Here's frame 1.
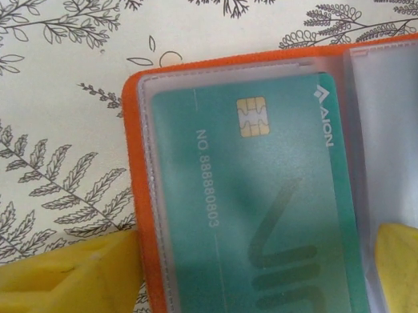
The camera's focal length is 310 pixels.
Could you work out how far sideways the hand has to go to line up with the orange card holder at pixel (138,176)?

Left by 36 millimetres.

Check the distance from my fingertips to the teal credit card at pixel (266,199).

15 millimetres.

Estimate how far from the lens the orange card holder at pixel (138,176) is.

92 millimetres.

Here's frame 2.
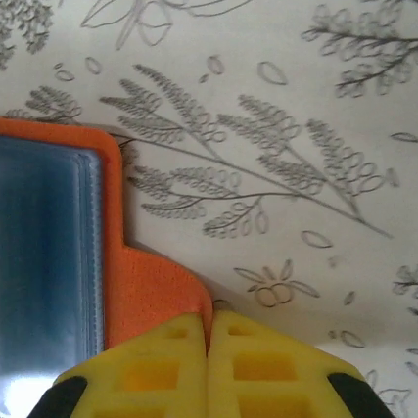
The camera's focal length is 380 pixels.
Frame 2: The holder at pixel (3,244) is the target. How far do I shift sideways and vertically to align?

Left by 59 millimetres, then up by 9 millimetres.

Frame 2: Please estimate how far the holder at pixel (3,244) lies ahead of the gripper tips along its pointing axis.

25 millimetres.

